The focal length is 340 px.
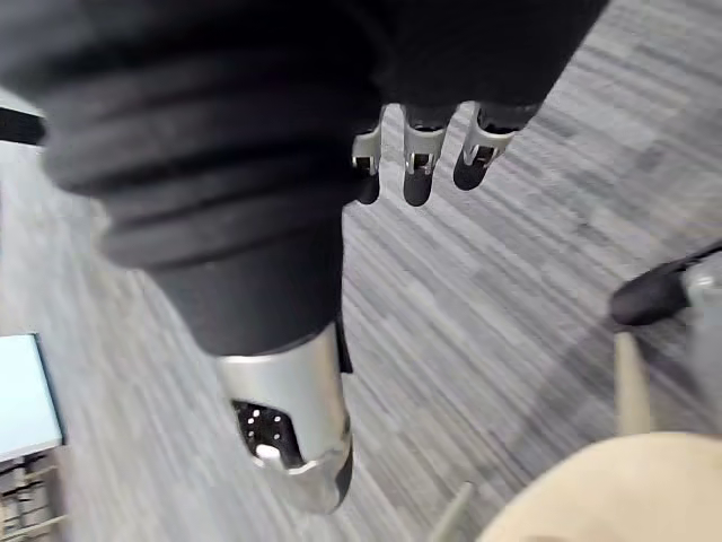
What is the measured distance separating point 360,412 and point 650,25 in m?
0.896

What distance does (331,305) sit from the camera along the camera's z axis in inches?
2.55

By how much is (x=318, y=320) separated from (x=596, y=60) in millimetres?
715

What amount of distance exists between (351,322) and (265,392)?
79.2 cm

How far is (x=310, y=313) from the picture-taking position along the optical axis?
0.060m

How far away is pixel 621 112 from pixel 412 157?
574 millimetres

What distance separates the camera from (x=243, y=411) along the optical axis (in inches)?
2.72

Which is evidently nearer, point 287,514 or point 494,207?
point 494,207

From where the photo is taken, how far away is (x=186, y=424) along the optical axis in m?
1.397

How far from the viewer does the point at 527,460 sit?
0.613 metres

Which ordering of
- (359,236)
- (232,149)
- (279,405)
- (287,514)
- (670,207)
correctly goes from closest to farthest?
(232,149) < (279,405) < (670,207) < (359,236) < (287,514)

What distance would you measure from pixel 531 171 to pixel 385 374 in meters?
0.515

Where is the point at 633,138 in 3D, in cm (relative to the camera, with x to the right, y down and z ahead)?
(42.9, -21.9, 51.0)

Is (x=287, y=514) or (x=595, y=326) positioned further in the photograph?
(x=287, y=514)

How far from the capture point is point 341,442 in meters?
0.082

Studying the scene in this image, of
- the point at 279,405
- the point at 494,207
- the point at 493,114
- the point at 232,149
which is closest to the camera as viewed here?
the point at 232,149

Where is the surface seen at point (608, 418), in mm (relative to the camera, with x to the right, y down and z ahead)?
(411, 216, 537)

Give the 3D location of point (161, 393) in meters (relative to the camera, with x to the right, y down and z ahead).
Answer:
(-0.859, 0.502, 1.539)

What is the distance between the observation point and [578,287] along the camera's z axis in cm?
56.2

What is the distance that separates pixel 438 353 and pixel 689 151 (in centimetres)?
50.9

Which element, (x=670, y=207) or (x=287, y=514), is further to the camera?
(x=287, y=514)

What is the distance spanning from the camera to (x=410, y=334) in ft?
2.469

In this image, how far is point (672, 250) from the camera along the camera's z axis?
0.489 meters
